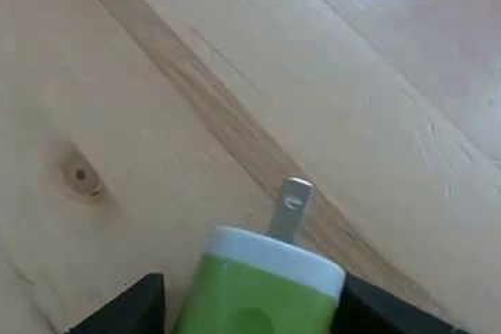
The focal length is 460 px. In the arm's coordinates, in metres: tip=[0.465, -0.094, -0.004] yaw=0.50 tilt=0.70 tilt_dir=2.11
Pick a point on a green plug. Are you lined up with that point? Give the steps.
Green plug: at (263, 295)
Going straight down, the gripper lands at: (259, 298)
Gap right in the image ~ 0.000 m
Gap up in the image ~ -0.004 m
Image right, in the arm's axes = (cos(yaw), sin(yaw)) = (cos(0.50), sin(0.50)) = (0.878, 0.479)
Image up, in the arm's axes = (-sin(yaw), cos(yaw)) = (-0.479, 0.878)
Move = gap right * image right + gap up * image up = 0.000 * (0.878, 0.479) + (-0.004) * (-0.479, 0.878) = (0.002, -0.004) m
New position = tip + move = (0.465, -0.094) + (0.002, -0.004) = (0.467, -0.098) m
Length of the move = sqrt(0.002**2 + (-0.004)**2) = 0.004 m
Lined up (within 0.02 m)? 0.004 < 0.02, so yes
